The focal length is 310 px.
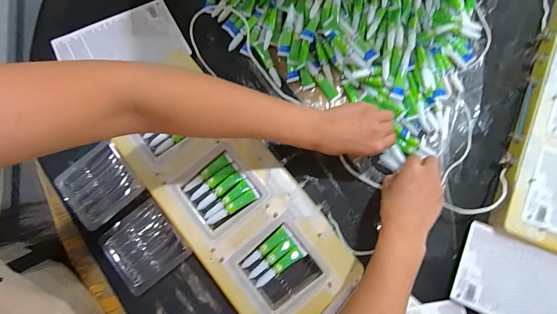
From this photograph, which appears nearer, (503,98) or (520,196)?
(520,196)

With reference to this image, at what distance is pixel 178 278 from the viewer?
457mm

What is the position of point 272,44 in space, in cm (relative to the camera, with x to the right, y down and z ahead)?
(-0.9, -18.5, 50.9)

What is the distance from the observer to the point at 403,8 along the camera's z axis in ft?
1.616

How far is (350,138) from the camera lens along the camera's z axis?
393 mm

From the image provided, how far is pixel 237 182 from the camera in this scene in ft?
1.466

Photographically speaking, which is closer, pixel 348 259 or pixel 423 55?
pixel 348 259

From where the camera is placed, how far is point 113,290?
46.7 centimetres

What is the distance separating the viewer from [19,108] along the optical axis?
214 millimetres

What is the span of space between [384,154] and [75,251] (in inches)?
19.44

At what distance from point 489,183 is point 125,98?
51.0 cm

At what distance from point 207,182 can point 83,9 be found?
0.392 metres

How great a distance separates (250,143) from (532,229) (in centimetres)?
41.1

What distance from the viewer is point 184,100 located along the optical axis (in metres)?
0.309

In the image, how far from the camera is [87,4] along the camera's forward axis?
21.44 inches

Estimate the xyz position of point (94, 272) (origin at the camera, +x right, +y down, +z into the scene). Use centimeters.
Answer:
(-28.0, 17.6, 47.1)

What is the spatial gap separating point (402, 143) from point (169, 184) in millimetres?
351

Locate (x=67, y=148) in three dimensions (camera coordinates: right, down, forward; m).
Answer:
(-0.186, -0.008, 0.272)

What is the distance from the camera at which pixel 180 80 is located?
304mm

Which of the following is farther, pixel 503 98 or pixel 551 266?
pixel 503 98

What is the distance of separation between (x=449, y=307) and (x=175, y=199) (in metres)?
0.423
